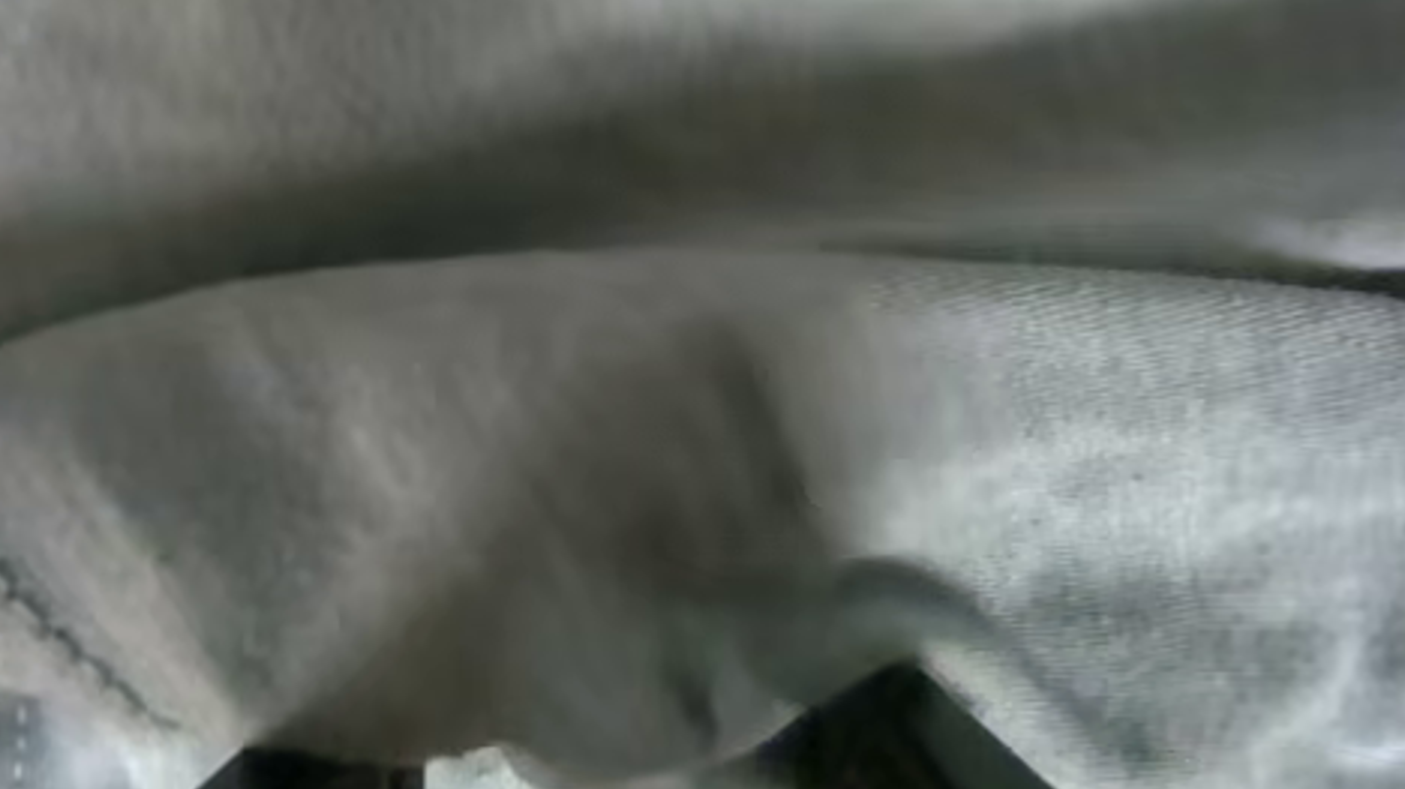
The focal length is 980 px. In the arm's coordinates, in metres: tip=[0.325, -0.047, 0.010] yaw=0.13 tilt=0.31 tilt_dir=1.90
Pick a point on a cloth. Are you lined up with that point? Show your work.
Cloth: pixel (719, 247)
Going straight down, the gripper lands at: (621, 674)
Error right in the image ≈ 0.009 m
Error up in the image ≈ 0.041 m
Image right, in the arm's axes = (cos(yaw), sin(yaw)) = (cos(0.13), sin(0.13)) = (0.992, 0.130)
Image up, in the arm's axes = (-sin(yaw), cos(yaw)) = (-0.130, 0.992)
Move = error right × image right + error up × image up = 0.009 × (0.992, 0.130) + 0.041 × (-0.130, 0.992) = (0.004, 0.042) m
Target = tip + move = (0.325, -0.047) + (0.004, 0.042) = (0.329, -0.005) m
Length of the move = √(0.004² + 0.042²) = 0.042 m
Lined up (within 0.02 m)? 0.042 ≥ 0.02, so no
